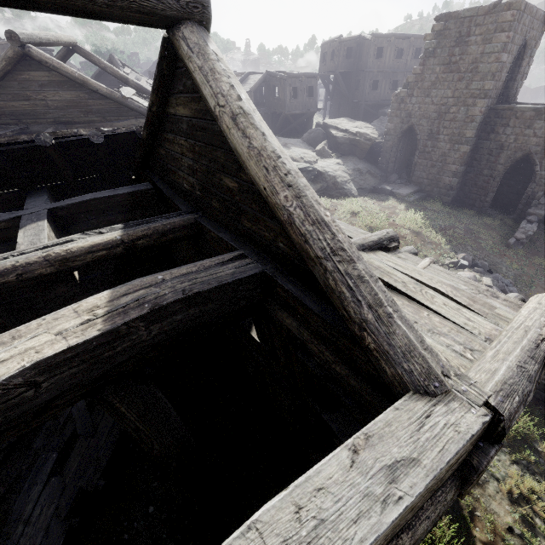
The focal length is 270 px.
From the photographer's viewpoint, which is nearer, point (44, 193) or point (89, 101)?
point (44, 193)

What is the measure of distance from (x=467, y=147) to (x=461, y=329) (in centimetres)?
1979

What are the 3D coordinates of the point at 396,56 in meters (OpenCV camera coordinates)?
(13.69, -23.85, 30.11)

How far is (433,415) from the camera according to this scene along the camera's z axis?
1746 mm

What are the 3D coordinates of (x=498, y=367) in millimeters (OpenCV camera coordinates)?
(1753, 736, 2113)

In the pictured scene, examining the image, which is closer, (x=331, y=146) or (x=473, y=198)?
(x=473, y=198)

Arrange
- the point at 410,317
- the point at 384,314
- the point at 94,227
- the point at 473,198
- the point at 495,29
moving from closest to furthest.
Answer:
the point at 384,314 → the point at 410,317 → the point at 94,227 → the point at 495,29 → the point at 473,198

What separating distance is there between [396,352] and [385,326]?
0.65 ft

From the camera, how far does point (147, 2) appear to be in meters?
3.19

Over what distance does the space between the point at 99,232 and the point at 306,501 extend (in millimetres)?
4548

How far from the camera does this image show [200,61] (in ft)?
10.6

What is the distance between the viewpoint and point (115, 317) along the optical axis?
8.38ft

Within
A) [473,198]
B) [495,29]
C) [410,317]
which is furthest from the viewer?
[473,198]

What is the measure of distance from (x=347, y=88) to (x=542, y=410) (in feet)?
113

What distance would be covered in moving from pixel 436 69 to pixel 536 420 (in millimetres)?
19554

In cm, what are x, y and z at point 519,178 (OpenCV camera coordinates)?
(1734, -662, 1917)

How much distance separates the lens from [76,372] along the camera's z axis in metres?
2.41

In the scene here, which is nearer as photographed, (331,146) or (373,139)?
(373,139)

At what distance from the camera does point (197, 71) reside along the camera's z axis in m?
3.23

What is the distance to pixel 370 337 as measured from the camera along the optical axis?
2.06 metres

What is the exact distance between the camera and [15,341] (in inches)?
94.2

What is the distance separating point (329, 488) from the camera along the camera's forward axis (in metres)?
1.43

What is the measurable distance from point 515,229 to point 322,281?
66.7 feet
